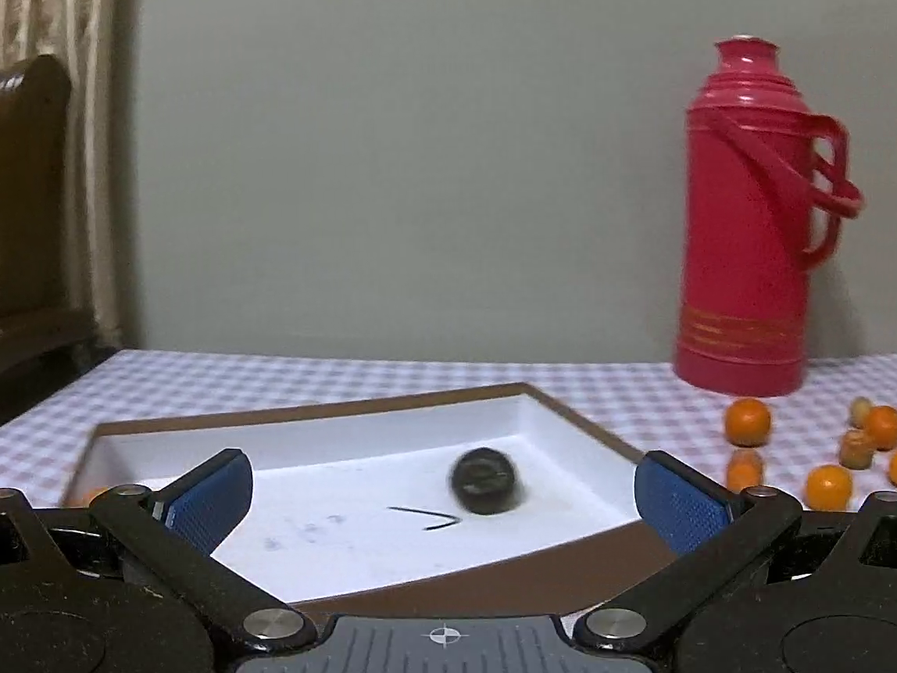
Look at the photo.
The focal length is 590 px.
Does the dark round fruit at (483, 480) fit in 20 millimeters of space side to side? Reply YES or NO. NO
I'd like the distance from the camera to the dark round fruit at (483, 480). 34.4 centimeters.
